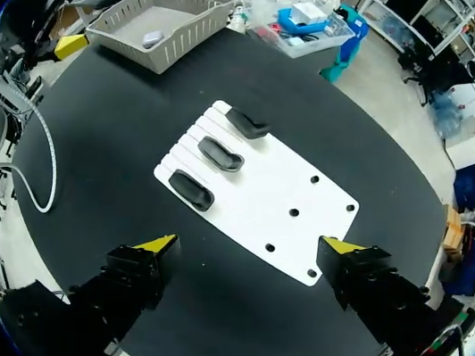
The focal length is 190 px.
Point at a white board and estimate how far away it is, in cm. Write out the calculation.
Pixel: (256, 199)
Edge pixels: (227, 235), (291, 151)
Apparent span = √((291 - 227)² + (235 - 151)²) = 106 px
True span ≈ 15.8 cm
Distance from the camera = focal length × true span / apparent span = 190 × 15.8 / 106 = 28.3 cm
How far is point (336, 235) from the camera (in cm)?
26.2
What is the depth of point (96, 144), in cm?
25.9
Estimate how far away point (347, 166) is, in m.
0.302
